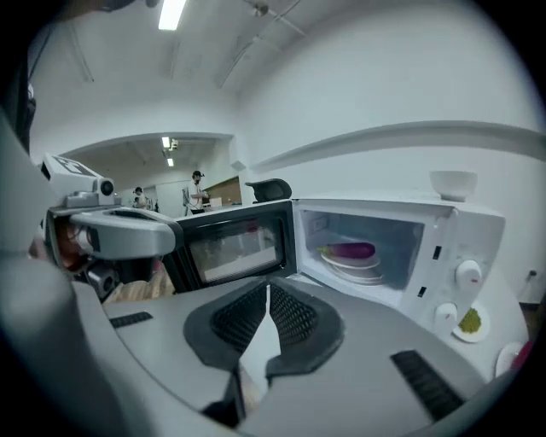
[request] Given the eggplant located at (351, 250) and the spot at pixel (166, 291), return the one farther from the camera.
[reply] As for the eggplant located at (351, 250) and the spot at pixel (166, 291), the farther away is the spot at pixel (166, 291).
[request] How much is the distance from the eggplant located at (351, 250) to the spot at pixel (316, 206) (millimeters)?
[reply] The direct distance between the eggplant located at (351, 250) and the spot at pixel (316, 206) works out to 180 millimeters.
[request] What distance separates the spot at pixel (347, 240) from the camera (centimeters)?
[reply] The spot at pixel (347, 240) appears at a camera distance of 48.5 centimeters.
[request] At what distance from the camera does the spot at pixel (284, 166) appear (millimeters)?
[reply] The range from the camera to the spot at pixel (284, 166) is 1815 millimeters.
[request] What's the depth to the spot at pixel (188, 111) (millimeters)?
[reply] The range from the camera to the spot at pixel (188, 111) is 1578 millimeters.
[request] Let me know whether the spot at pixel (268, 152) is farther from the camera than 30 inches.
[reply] yep
